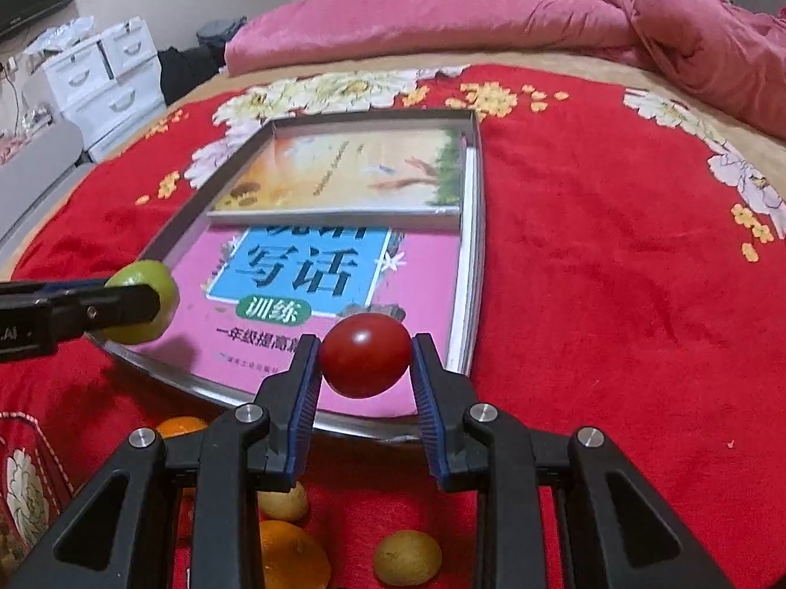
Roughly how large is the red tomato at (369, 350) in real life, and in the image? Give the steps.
Actual span ≈ 2.9 cm
Edges: (326, 380), (404, 328)
Span in pixels = √((404 − 326)² + (380 − 328)²) = 94 px
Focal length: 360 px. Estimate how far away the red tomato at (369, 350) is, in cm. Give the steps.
Distance from the camera = focal length × actual span ÷ span in pixels = 360 × 2.9 ÷ 94 = 11.1 cm
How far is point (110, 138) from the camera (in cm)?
111.8
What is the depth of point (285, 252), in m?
0.247
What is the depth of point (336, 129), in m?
0.362
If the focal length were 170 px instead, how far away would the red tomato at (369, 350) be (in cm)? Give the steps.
Distance from the camera = focal length × actual span ÷ span in pixels = 170 × 2.9 ÷ 94 = 5.2 cm
